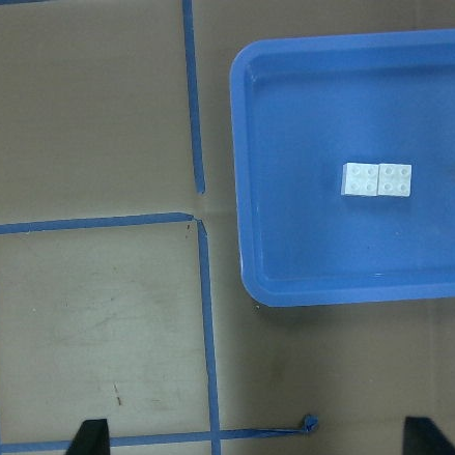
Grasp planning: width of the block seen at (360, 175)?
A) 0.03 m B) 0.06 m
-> A
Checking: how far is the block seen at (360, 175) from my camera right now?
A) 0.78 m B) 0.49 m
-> B
